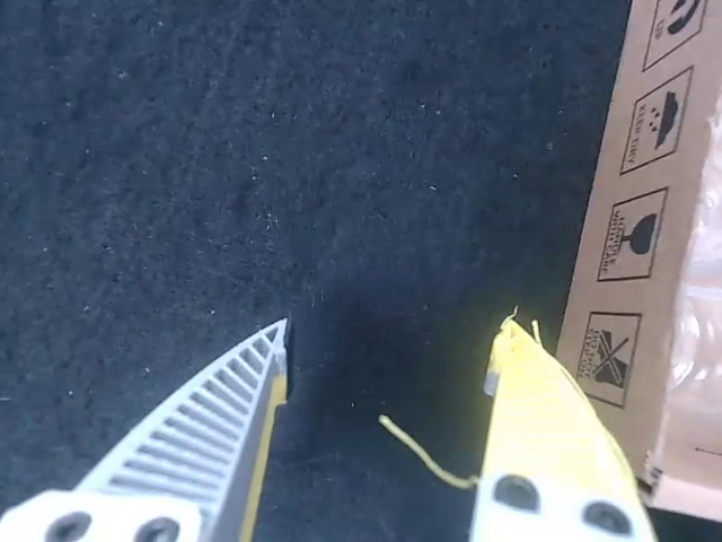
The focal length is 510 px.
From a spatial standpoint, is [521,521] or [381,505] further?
[381,505]

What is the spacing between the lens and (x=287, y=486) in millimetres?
149

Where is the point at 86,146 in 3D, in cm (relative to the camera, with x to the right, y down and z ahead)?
(-7.6, -3.4, 15.0)

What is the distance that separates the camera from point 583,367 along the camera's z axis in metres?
0.14

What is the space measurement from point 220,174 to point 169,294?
0.04 meters

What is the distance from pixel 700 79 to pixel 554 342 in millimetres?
81

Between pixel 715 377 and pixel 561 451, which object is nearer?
pixel 561 451

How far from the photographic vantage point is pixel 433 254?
0.518 ft

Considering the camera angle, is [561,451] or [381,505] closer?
[561,451]

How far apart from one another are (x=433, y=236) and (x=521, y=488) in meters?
0.09

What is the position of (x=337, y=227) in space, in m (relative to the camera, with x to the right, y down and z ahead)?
(-0.003, -0.011, 0.156)

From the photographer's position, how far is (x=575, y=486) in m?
0.08

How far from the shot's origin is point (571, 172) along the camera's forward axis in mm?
165

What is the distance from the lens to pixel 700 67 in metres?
0.13

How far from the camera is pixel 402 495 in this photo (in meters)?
0.15

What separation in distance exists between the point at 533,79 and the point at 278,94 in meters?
0.08

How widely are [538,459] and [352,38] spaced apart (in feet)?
0.43

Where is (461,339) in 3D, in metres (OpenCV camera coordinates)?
(0.035, 0.023, 0.157)

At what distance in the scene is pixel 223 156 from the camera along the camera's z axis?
0.504ft

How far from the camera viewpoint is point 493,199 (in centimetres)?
16.1

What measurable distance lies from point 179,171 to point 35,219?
4.2cm
